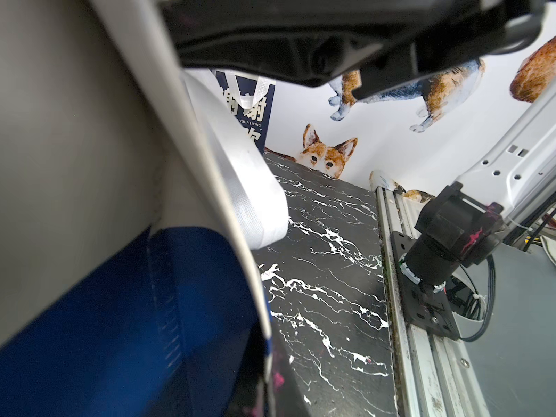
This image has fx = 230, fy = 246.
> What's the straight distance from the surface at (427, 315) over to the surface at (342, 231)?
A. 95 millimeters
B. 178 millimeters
B
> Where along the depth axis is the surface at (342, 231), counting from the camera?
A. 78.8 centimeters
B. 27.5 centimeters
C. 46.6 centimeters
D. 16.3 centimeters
C
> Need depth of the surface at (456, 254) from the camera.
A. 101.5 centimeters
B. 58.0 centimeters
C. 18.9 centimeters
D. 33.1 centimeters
D
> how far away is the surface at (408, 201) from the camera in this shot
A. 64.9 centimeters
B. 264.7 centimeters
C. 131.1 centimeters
A
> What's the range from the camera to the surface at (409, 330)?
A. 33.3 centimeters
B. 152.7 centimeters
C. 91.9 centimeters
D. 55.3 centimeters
A
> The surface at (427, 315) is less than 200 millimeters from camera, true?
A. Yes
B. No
B
